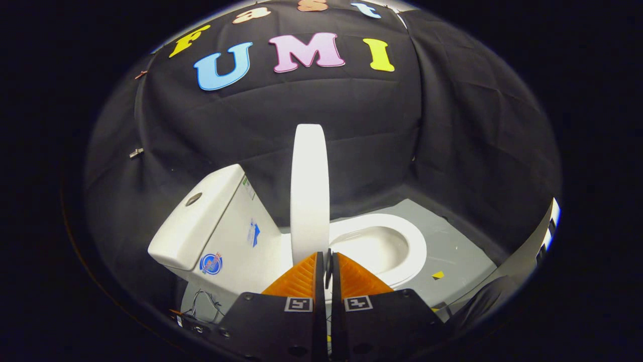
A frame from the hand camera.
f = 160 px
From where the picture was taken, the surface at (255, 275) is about 29 centimetres away.
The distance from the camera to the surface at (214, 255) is 20 centimetres.
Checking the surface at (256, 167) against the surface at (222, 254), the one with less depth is the surface at (222, 254).
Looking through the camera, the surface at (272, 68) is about 56 centimetres away.
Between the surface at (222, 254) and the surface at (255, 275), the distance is 12 centimetres.
